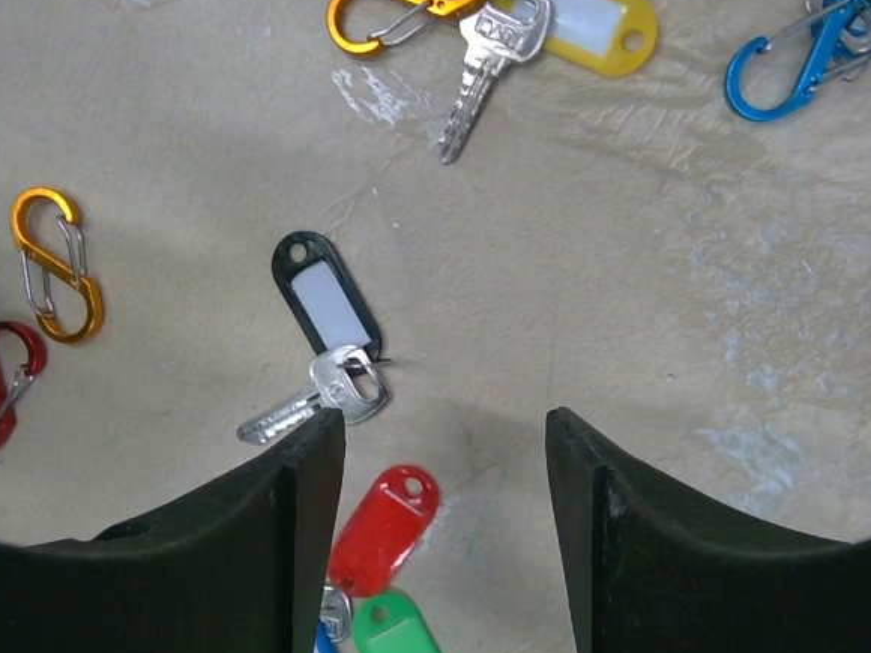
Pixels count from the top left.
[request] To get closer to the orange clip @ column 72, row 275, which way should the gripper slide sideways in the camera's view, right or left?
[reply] Left.
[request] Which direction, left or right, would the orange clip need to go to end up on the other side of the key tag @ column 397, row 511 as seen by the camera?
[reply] Right.
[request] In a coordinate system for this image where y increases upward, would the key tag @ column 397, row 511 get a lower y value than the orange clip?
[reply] Yes.
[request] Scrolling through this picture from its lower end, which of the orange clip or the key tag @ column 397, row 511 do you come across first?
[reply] The key tag.
